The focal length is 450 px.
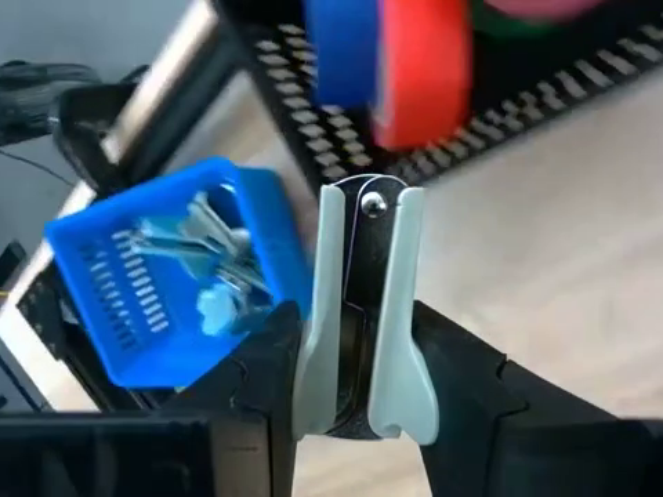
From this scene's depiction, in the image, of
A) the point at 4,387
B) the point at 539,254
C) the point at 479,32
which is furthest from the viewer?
the point at 4,387

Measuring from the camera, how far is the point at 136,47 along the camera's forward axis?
4.220 feet

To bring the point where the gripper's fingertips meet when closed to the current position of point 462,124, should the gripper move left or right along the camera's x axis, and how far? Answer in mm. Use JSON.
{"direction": "right", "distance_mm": 42}

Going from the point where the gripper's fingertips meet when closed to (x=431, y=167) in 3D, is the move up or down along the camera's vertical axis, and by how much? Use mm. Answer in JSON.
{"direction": "up", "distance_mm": 54}

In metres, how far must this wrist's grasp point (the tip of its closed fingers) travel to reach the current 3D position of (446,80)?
0.091

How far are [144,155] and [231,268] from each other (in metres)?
0.090

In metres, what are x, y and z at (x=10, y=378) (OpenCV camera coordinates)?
(-1.696, 0.689, 2.253)

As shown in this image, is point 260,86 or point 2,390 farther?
point 2,390

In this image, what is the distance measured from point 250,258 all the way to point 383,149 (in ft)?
0.334

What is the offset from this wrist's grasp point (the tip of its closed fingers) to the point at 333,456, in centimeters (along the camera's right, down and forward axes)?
(-0.4, 12.3, 19.6)

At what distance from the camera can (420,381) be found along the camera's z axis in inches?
3.33

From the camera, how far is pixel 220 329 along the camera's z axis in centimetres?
25.0

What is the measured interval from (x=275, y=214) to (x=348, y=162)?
0.054 meters

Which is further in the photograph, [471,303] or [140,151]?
[140,151]

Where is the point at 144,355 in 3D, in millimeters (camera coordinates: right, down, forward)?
(-127, 72, 295)

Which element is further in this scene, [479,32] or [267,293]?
[267,293]

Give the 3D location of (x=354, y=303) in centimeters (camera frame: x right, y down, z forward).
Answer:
(0.5, 1.1, 9.3)

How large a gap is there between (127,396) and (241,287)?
0.619 ft

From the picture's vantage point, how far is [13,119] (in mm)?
1082

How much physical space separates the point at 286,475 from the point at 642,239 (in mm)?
185

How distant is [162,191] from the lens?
0.215 meters

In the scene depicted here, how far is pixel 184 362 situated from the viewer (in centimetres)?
27.3

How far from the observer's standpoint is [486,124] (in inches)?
6.75

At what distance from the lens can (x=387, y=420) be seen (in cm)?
9.1

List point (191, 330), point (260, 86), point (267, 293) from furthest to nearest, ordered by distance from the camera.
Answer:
1. point (191, 330)
2. point (267, 293)
3. point (260, 86)

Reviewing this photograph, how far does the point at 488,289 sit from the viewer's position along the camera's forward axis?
22.6cm
